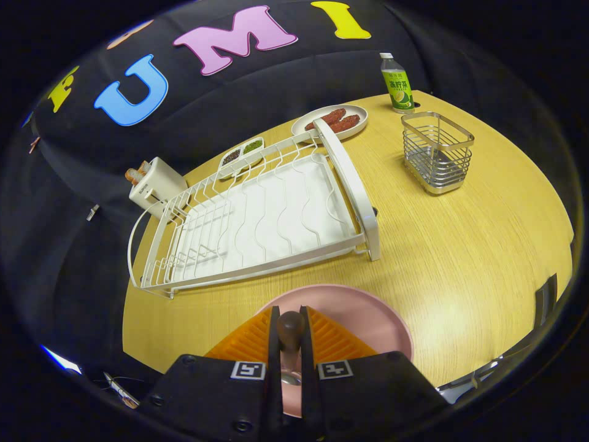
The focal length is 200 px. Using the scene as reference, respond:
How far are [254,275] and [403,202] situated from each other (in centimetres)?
24.8

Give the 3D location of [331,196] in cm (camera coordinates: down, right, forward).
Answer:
(-4.5, 5.7, 30.9)

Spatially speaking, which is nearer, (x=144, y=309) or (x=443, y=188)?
(x=443, y=188)

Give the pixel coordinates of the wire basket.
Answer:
(437, 153)

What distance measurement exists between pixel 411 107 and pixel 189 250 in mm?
644

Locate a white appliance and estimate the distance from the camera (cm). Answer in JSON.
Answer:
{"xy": [157, 184], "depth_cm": 42.1}

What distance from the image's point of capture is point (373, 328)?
0.173 meters

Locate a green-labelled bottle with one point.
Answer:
(397, 83)

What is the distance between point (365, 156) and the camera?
349 mm

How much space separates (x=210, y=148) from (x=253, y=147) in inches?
10.37

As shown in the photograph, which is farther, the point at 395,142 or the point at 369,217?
the point at 395,142

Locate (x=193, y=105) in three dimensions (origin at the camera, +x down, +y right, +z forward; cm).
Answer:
(-45.1, -33.5, 50.6)

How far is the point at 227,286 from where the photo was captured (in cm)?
30.0

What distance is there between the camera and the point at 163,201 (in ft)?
1.473

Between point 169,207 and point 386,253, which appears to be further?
point 169,207

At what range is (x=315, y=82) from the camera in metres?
0.530

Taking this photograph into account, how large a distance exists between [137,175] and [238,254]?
422 mm

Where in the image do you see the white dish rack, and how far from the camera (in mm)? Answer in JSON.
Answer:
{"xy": [261, 221], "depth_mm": 343}

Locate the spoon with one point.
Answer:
(292, 328)

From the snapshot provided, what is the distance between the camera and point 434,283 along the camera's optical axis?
0.174m

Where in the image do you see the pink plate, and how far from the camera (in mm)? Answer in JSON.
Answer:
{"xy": [372, 320], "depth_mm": 178}

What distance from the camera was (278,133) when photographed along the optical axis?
57.6cm

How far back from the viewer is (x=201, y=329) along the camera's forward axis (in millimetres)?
265
